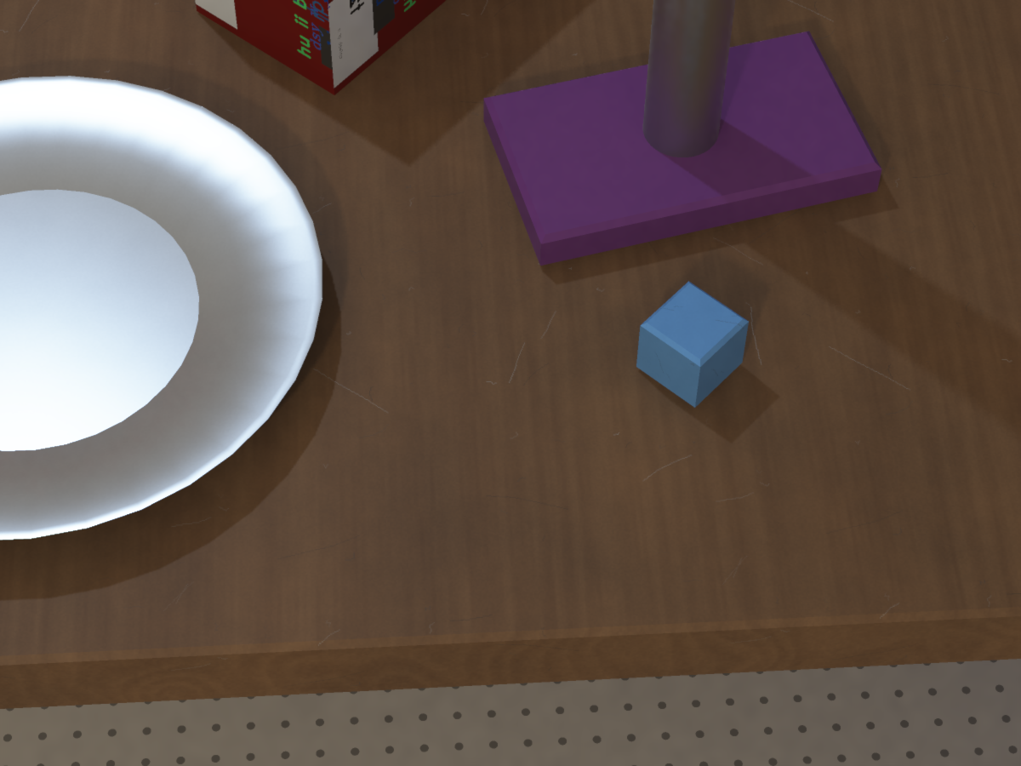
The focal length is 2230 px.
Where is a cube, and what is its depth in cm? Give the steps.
Pixel: (692, 344)
Endpoints: (662, 384), (720, 302)
Size in the image = √((720 - 662)² + (384 - 302)²) = 100 px
Real size ≈ 3.1 cm
Depth = focal length × real size / size in the image = 2230 × 3.1 / 100 = 69.1 cm
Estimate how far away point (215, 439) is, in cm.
67.4
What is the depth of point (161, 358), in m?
0.706
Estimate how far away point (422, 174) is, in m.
0.759
